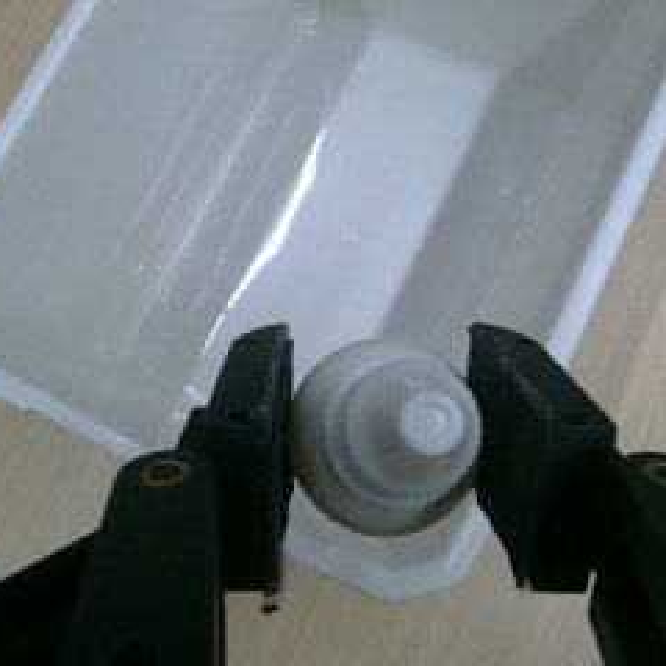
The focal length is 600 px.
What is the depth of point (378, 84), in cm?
31.2
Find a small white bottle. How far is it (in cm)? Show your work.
Pixel: (384, 434)
Edge pixels: (387, 339), (387, 536)
Size in pixels = 536 - 339 = 197 px
Physical size ~ 2.8 cm
Depth = focal length * physical size / size in pixels = 600 * 2.8 / 197 = 8.5 cm
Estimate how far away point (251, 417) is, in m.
0.08
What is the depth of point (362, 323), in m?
0.29
